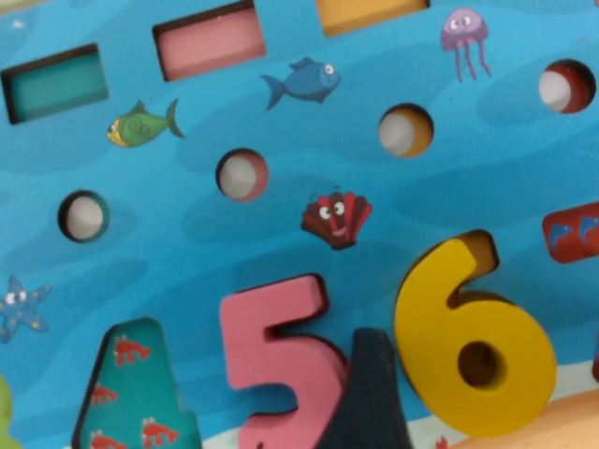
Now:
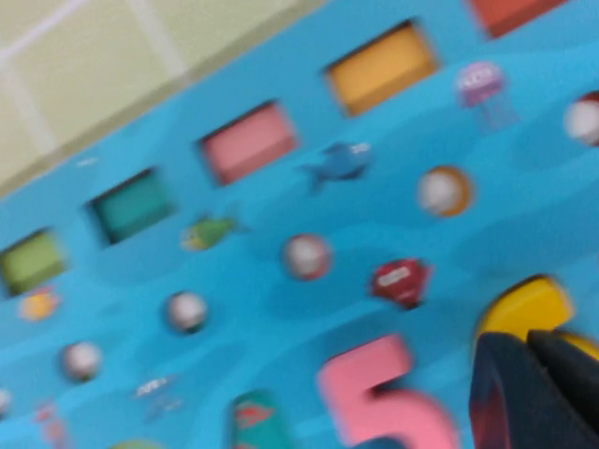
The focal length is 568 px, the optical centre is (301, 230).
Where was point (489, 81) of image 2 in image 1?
[470, 29]
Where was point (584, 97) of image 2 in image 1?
[556, 66]
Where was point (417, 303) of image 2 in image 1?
[349, 243]
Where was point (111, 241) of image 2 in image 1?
[13, 121]
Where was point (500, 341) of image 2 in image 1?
on the gripper
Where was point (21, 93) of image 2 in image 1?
out of view
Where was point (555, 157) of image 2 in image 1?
[518, 117]
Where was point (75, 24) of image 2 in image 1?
out of view
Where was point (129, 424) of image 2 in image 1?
out of view
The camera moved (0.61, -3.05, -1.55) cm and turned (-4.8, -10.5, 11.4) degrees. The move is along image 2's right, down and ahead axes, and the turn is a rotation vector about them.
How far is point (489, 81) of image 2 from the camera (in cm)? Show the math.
Same point in image 1: (470, 29)
Lens distortion: small
With the camera's turn undone = (470, 29) rotated by (4.8, 10.5, -11.4) degrees = (545, -87)
Shift in y = -87 - 81 = -168 px
Pixels from centre = -87 - 230 = -317 px
Depth = (focal length × move down - pixels from centre × move ahead) / shift = (568 × (-3.05) - (-317) × (-1.55)) / (-168) = (-1732.4 - 491.35) / (-168) = -2223.75 / (-168) = 13.2 cm
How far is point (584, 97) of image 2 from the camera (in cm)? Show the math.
Same point in image 1: (556, 66)
Lens distortion: small
With the camera's turn undone = (556, 66) rotated by (4.8, 10.5, -11.4) degrees = (655, -73)
Shift in y = -73 - 97 = -170 px
Pixels from centre = -73 - 230 = -303 px
Depth = (focal length × move down - pixels from centre × move ahead) / shift = (568 × (-3.05) - (-303) × (-1.55)) / (-170) = (-1732.4 - 469.65) / (-170) = -2202.05 / (-170) = 13.0 cm
